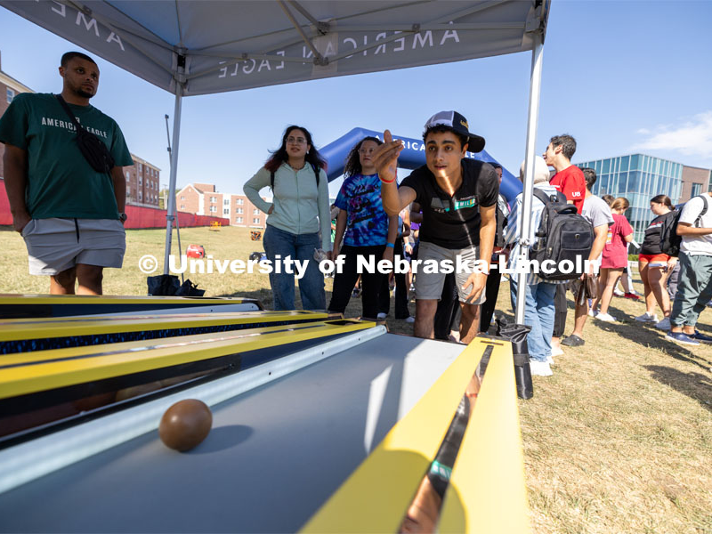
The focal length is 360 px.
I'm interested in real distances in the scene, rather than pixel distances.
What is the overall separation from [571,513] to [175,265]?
10.1 m

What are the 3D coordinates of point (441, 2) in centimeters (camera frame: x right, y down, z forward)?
(74, -227, 304)

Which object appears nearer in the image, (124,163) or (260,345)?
(260,345)

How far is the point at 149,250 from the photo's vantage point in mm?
11656

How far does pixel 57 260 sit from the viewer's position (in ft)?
7.97

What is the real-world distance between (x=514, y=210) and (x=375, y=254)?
48.4 inches

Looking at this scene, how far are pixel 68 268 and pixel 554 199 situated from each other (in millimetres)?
3644

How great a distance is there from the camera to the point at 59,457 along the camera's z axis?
0.65 metres

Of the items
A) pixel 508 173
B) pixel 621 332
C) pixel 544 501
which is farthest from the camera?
pixel 508 173

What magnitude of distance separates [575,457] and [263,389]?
157cm

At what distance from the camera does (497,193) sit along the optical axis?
2340mm

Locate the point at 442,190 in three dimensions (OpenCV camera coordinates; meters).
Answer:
(0.58, -0.51, 2.34)

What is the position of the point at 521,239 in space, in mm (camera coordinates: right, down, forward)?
(1258, -205, 2657)

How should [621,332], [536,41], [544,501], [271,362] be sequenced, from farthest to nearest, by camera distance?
[621,332], [536,41], [544,501], [271,362]

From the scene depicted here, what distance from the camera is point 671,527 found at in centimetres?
126

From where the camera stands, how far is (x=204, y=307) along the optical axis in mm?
2114

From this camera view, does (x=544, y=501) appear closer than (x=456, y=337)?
Yes

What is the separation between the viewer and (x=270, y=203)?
3326mm

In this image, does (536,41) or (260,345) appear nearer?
(260,345)

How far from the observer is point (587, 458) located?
1667mm

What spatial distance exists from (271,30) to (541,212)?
10.6 ft

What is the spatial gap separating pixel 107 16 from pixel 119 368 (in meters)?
4.07

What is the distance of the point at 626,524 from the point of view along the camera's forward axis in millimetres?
1266
